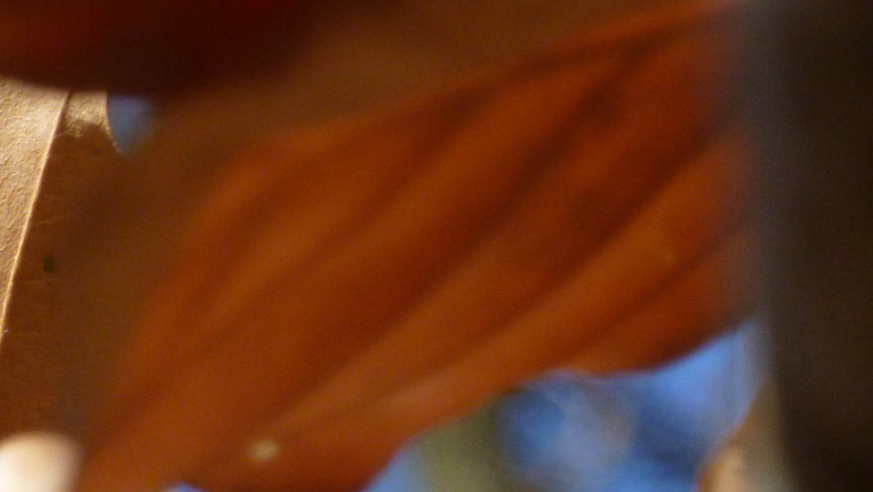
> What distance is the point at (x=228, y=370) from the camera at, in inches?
4.1 in
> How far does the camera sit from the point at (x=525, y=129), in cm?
11.3 cm
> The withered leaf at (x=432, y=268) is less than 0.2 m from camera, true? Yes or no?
Yes
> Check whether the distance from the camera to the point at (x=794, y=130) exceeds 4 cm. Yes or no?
Yes
